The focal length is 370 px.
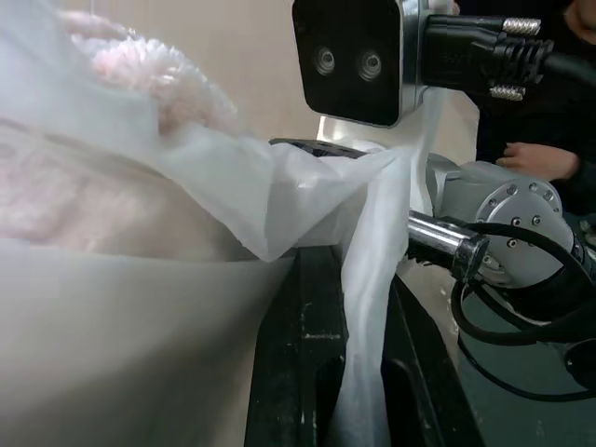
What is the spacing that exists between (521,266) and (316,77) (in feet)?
0.527

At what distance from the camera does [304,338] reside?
6.1 cm

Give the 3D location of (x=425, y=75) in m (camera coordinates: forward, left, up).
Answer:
(0.114, -0.040, 0.047)

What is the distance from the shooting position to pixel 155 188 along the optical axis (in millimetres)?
68

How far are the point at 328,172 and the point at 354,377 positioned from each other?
4.3 cm

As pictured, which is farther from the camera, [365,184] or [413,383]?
[365,184]

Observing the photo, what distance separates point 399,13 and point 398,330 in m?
0.082

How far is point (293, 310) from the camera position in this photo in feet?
0.215

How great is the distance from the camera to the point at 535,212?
195mm

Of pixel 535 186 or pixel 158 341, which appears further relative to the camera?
pixel 535 186

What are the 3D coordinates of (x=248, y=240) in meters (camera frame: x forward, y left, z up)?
(0.073, 0.010, -0.003)

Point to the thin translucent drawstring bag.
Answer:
[271,186]

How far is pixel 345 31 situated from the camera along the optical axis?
10.8cm

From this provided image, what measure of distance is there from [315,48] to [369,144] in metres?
0.044

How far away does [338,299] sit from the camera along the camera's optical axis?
67mm

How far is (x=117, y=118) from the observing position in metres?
0.069

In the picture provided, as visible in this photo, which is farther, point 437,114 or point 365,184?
point 437,114

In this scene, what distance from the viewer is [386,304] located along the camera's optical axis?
0.066m
